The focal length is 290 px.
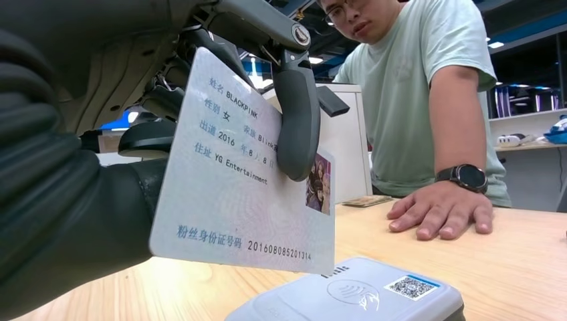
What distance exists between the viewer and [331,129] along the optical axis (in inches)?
22.02

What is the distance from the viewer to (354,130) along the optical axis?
588mm
